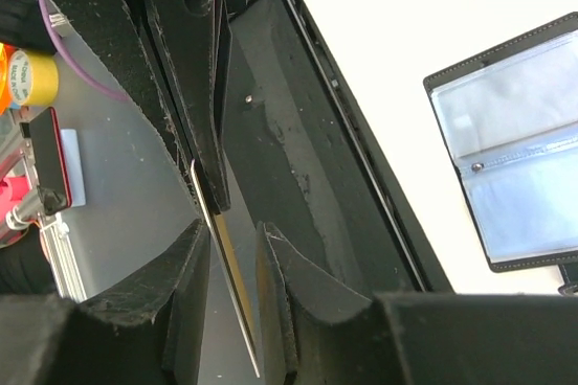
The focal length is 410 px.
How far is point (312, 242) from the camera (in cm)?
40.2
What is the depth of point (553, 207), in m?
0.277
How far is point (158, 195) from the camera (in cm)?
53.6
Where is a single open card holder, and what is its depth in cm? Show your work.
Location: (510, 157)
Edges: (501, 45), (501, 270)
Apparent span = 270 − 45 = 225 px
Physical span ≈ 16.4 cm
Distance from the camera = focal length × physical span ÷ apparent span = 410 × 16.4 ÷ 225 = 29.9 cm
